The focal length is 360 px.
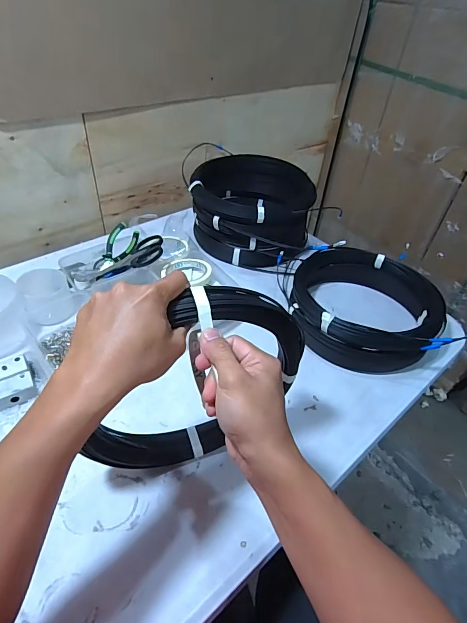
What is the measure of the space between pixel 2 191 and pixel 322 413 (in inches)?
32.47

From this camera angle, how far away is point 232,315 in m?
0.388

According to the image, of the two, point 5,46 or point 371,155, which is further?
point 371,155

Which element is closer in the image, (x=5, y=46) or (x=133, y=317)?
(x=133, y=317)

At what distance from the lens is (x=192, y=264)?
745 mm

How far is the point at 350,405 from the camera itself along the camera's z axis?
1.973 feet

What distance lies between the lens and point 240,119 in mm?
1124

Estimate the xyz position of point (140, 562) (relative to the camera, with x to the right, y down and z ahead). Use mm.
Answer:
(-108, 292, 423)

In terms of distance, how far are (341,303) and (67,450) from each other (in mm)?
636

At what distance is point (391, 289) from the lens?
30.80 inches

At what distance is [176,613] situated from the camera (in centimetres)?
38.8

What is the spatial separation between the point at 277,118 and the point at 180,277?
42.79 inches

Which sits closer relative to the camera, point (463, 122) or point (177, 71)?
point (177, 71)

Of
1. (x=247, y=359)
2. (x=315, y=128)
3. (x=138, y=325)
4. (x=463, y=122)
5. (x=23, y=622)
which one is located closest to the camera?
(x=138, y=325)

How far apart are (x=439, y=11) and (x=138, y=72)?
2.787 ft

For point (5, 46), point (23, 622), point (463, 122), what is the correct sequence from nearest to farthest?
1. point (23, 622)
2. point (5, 46)
3. point (463, 122)

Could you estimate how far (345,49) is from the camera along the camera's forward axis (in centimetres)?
122.3

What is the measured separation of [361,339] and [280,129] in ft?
3.086

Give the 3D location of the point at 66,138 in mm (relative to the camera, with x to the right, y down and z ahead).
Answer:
(-388, -404, 844)

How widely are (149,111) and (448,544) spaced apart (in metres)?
1.501

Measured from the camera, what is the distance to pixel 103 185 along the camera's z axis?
967 millimetres

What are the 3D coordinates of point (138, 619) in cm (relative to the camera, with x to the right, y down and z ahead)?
(-10.1, 32.6, 38.4)

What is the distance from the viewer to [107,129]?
0.895 metres
